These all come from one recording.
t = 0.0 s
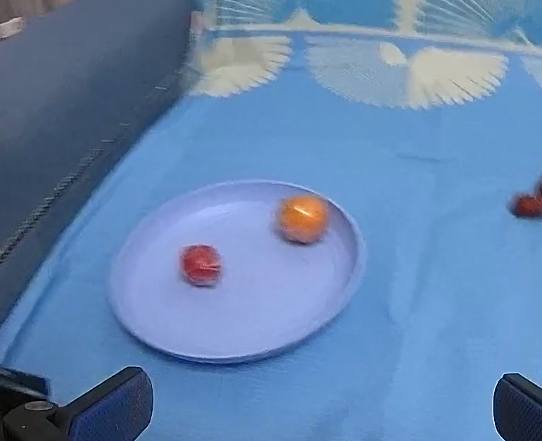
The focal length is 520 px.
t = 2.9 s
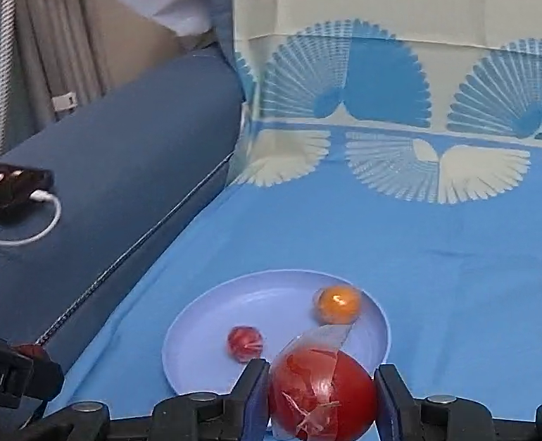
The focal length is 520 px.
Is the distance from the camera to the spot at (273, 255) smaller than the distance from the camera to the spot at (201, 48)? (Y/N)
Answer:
Y
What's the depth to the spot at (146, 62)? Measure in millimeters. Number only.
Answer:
1178
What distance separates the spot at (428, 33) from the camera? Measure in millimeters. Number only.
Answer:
715
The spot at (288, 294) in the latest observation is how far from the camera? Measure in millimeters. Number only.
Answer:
525
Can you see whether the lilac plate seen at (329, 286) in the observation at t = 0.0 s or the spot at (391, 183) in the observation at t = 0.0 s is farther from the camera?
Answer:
spot at (391, 183) in the observation at t = 0.0 s
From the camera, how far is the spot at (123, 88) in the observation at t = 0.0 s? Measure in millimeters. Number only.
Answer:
589
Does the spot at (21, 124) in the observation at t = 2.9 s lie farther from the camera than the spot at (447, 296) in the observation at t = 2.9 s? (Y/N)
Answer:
Y
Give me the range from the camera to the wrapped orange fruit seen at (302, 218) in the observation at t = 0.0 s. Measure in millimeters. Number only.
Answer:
424
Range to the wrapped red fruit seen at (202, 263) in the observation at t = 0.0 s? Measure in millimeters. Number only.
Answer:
406
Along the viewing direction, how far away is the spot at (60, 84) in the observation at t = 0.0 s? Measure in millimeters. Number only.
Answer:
500
